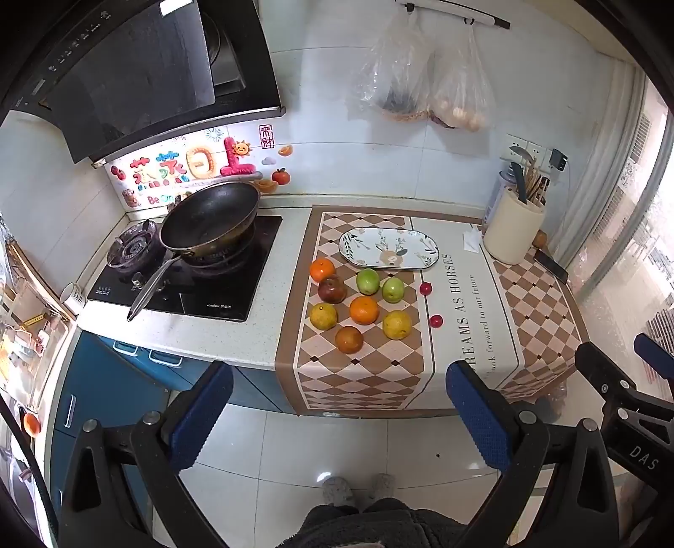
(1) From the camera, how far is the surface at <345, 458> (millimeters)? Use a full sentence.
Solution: The camera is separated from the surface at <345, 458> by 1008 millimeters.
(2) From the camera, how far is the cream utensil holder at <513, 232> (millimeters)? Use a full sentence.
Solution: The camera is separated from the cream utensil holder at <513, 232> by 611 millimeters.
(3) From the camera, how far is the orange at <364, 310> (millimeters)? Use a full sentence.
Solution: The camera is separated from the orange at <364, 310> by 542 millimeters.
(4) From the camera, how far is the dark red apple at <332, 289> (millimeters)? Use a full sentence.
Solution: The camera is separated from the dark red apple at <332, 289> by 573 millimeters.
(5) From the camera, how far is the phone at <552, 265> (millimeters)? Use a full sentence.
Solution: The camera is separated from the phone at <552, 265> by 679 millimeters.
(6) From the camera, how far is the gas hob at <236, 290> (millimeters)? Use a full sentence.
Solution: The camera is separated from the gas hob at <236, 290> by 630 millimeters.
